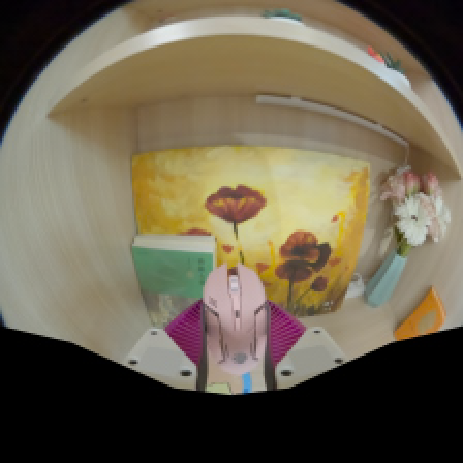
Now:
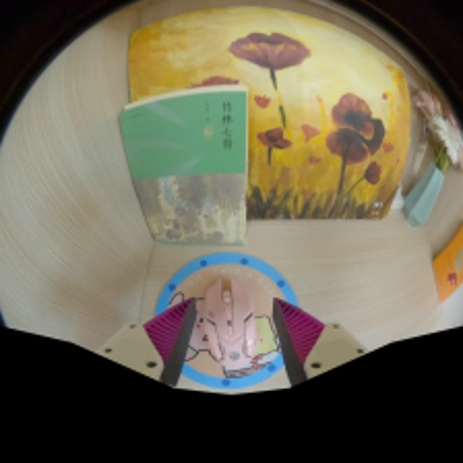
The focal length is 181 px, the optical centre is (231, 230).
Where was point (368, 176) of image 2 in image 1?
[315, 287]
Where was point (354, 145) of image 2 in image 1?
[299, 270]
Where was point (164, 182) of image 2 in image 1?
[162, 296]
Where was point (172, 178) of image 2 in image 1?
[168, 296]
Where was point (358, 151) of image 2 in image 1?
[304, 273]
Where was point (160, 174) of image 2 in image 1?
[160, 291]
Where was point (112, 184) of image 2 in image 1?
[129, 295]
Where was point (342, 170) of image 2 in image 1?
[289, 288]
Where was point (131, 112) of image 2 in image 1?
[139, 250]
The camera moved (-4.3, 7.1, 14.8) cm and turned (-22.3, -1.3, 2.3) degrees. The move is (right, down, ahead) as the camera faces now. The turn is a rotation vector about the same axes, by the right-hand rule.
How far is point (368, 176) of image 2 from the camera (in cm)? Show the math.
In image 1: (315, 287)
Lens distortion: too large to triangulate
Depth by eye ≈ 24.5 cm
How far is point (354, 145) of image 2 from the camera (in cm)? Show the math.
In image 1: (299, 270)
Lens distortion: too large to triangulate
Depth by eye ≈ 21.5 cm
